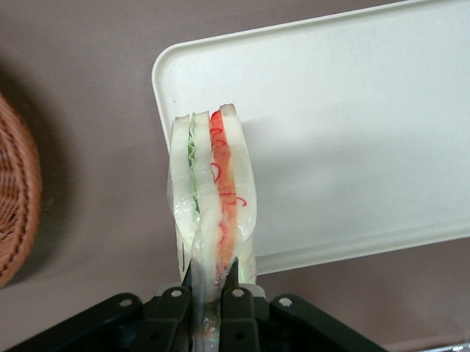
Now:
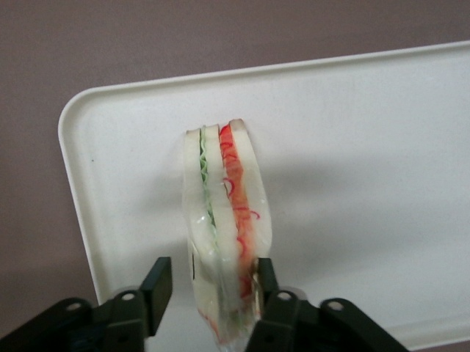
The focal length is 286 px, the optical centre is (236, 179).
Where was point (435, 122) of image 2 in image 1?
[441, 60]
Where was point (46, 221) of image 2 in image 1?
[141, 149]
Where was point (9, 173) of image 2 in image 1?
[114, 114]
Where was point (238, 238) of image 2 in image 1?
moved
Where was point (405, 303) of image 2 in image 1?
[413, 210]
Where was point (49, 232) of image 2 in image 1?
[143, 158]
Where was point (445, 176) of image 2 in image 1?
[449, 105]
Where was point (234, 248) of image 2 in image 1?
moved
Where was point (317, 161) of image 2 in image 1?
[344, 96]
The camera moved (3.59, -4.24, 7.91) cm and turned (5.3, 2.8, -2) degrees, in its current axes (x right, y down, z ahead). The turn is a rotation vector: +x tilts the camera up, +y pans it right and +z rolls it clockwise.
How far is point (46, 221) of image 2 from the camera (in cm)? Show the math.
Match in image 1: (141, 149)
Lens distortion: small
Without the rotation = (141, 149) rotated by (-5.3, -2.8, 2) degrees = (126, 172)
Parallax in x = 126 - 46 = 80 px
Pixels from centre = 126 - 236 = -110 px
Depth = (focal length * move right - pixels from centre * move ahead) / parallax = (286 * 3.59 - (-110) * 7.91) / 80 = (1026.74 - (-870.1)) / 80 = 1896.84 / 80 = 23.7 cm
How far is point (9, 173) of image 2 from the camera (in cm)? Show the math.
Match in image 1: (114, 114)
Lens distortion: small
Without the rotation = (114, 114) rotated by (-5.3, -2.8, 2) degrees = (101, 136)
Parallax in x = 101 - 9 = 92 px
Pixels from centre = 101 - 236 = -135 px
Depth = (focal length * move right - pixels from centre * move ahead) / parallax = (286 * 3.59 - (-135) * 7.91) / 92 = (1026.74 - (-1067.85)) / 92 = 2094.59 / 92 = 22.8 cm
